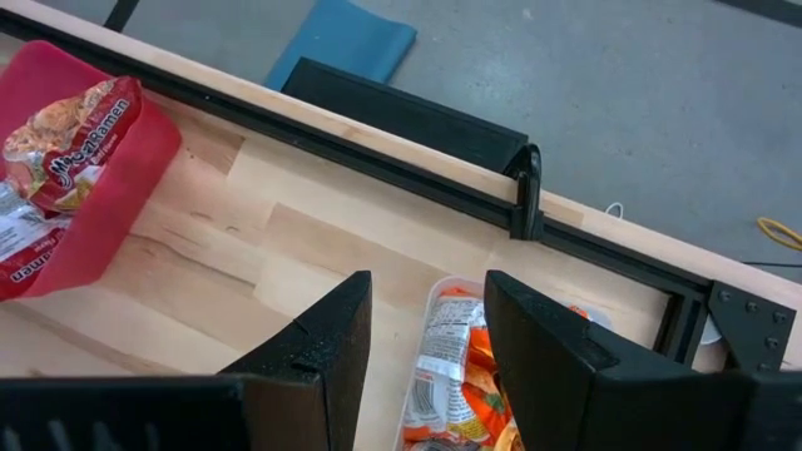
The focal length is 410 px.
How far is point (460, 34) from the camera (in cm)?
129.7
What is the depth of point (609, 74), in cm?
124.5
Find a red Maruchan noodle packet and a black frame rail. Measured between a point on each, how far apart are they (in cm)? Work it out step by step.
Red Maruchan noodle packet: pixel (59, 149), depth ≈ 29.5 cm
Black frame rail: pixel (753, 320), depth ≈ 30.4 cm
Difference in the image plane ≈ 53.1 cm
Depth difference = 30.4 - 29.5 = 0.9 cm
Total distance = √(difference in the image plane² + depth difference²) = √(53.1² + 0.9²) = 53.1 cm
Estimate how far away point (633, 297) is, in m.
0.333
